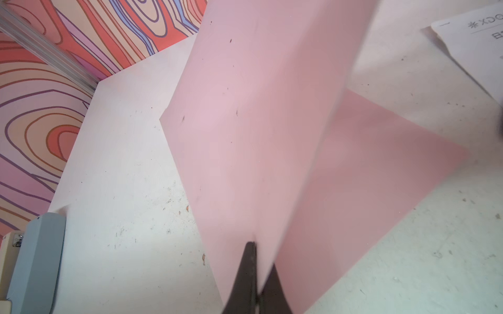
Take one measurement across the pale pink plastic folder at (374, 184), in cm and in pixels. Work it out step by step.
Actual size ≈ 19.3 cm
Edge pixels: (317, 299), (407, 120)
Size in pixels = √((407 − 317)² + (299 − 120)²) = 200 px
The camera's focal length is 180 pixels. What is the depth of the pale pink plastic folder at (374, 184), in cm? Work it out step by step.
Distance from the camera = focal length × actual size / size in pixels = 180 × 19.3 / 200 = 17.4 cm
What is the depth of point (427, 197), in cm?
15.9
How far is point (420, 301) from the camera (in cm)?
13.4
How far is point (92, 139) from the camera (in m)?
0.380
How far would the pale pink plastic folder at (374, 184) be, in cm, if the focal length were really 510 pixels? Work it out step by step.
Distance from the camera = focal length × actual size / size in pixels = 510 × 19.3 / 200 = 49.2 cm
